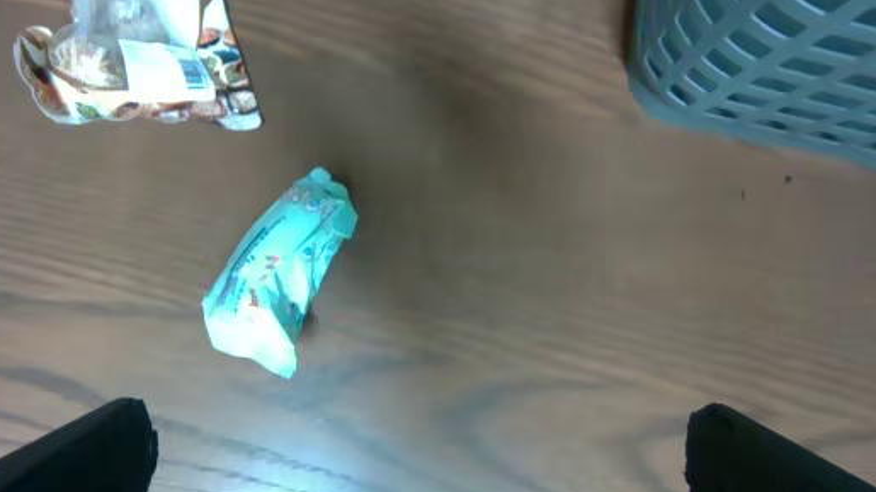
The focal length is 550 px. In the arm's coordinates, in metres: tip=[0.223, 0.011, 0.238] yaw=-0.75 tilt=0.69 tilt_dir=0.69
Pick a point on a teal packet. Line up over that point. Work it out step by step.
Teal packet: at (266, 286)
Going straight down, the gripper lands at: (372, 380)
Gap right in the image ≈ -0.058 m
Gap up in the image ≈ 0.049 m
Image right, in the arm's axes = (cos(yaw), sin(yaw)) = (cos(-0.75), sin(-0.75)) = (0.732, -0.682)
Image up, in the arm's axes = (-sin(yaw), cos(yaw)) = (0.682, 0.732)
Move = gap right × image right + gap up × image up = -0.058 × (0.732, -0.682) + 0.049 × (0.682, 0.732) = (-0.009, 0.075) m
New position = tip + move = (0.223, 0.011) + (-0.009, 0.075) = (0.214, 0.086) m
Length of the move = √((-0.009)² + 0.075²) = 0.076 m
Lined up before moving (within 0.02 m)? 0.076 ≥ 0.02, so no
